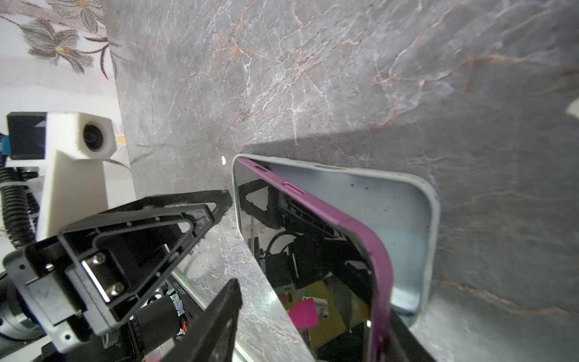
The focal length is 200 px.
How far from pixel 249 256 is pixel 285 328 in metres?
0.067

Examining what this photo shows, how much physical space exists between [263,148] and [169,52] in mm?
201

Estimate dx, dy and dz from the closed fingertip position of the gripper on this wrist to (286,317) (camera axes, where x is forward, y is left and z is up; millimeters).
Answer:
(85, 9, -67)

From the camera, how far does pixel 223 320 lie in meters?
0.070

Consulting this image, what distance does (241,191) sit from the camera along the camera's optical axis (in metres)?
0.166

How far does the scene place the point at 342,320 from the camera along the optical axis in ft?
0.268

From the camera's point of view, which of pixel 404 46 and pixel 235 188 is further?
pixel 235 188

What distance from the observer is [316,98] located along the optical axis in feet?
0.408

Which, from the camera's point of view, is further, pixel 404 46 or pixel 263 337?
pixel 263 337

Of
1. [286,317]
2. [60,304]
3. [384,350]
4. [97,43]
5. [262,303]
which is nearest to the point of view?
[384,350]

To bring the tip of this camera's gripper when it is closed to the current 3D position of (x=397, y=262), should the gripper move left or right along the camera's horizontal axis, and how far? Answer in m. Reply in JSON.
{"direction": "right", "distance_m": 0.053}

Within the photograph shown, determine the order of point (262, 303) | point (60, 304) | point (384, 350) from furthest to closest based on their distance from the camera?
point (262, 303) > point (60, 304) > point (384, 350)

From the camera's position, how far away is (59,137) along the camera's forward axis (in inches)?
5.43

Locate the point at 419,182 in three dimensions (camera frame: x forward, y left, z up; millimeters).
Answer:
(95, -56, -4)

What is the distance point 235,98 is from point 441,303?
0.617 ft

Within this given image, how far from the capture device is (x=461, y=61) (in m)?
0.079

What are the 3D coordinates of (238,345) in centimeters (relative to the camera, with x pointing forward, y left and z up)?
(25.1, 7.3, -19.7)

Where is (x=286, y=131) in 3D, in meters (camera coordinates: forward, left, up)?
(0.145, 0.008, 0.028)

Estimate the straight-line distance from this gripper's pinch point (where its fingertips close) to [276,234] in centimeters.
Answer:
3.3

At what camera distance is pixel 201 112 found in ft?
0.731

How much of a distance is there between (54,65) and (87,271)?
1.903 feet

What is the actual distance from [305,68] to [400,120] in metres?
0.064

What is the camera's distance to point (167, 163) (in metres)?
0.324

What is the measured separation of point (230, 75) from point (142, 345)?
0.371m

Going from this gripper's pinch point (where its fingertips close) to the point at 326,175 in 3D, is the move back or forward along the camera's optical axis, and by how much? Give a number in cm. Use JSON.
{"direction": "forward", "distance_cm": 3.4}

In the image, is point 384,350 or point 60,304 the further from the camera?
point 60,304

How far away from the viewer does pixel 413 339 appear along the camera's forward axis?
6.2cm
